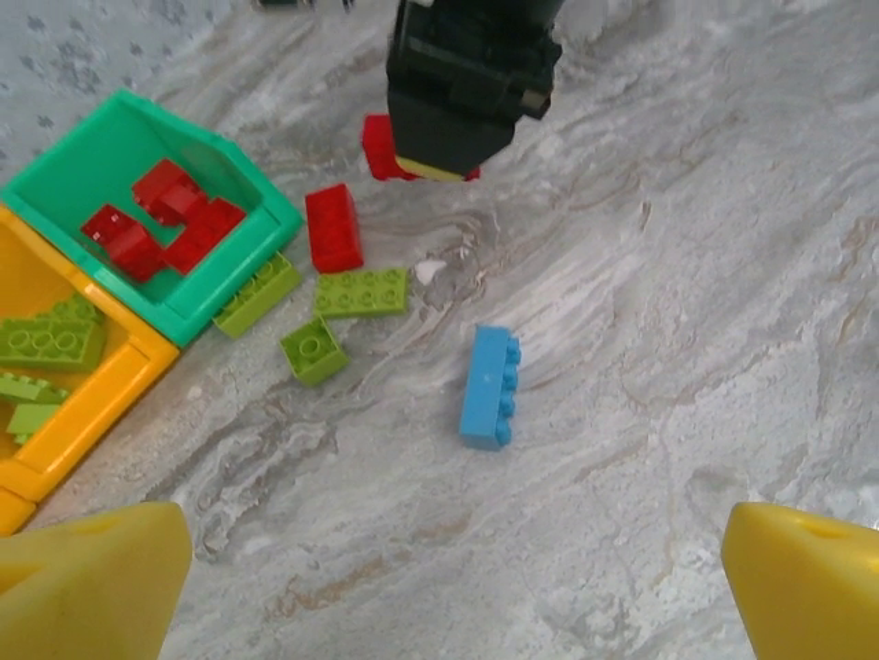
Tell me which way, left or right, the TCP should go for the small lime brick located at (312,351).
left
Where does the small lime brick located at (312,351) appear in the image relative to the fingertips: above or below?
above
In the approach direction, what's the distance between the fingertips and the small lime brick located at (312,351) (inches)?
about 9 in
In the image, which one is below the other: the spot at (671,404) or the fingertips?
the fingertips
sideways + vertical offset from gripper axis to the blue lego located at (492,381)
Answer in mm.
right 21 mm / down 78 mm
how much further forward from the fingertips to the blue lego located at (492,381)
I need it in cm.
about 18 cm
